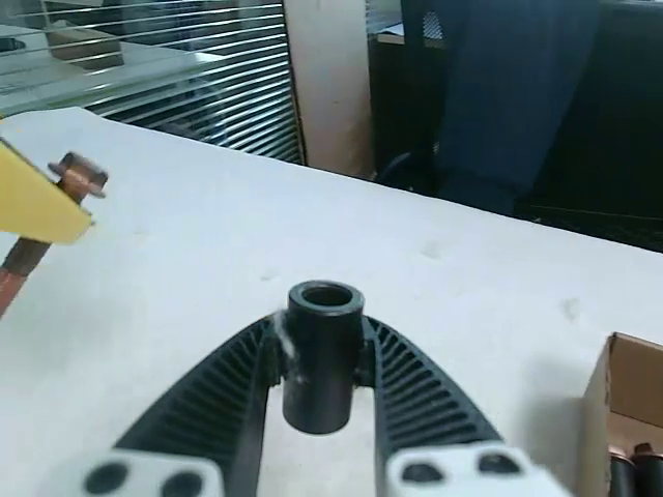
Measure how far the spot at (57, 375) and the sleeve at pixel (322, 357) are from each other. Use cm. Roughly is fine. Answer in JSON. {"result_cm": 22}
So how far is the spot at (438, 188) from the spot at (299, 361) (cm)? Roughly is fine. Answer in JSON. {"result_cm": 43}
How much depth separates the sleeve at pixel (322, 357) from the spot at (351, 165) (cm)? Roughly is fine. Answer in JSON. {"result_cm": 131}
what depth is the spot at (299, 361) at
Use cm. Roughly is fine. Answer in JSON. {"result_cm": 12}
How far apart are the spot at (642, 360) and the spot at (351, 165) in real space, point to point (cm)? Roughly is fine. Answer in JSON. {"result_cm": 124}
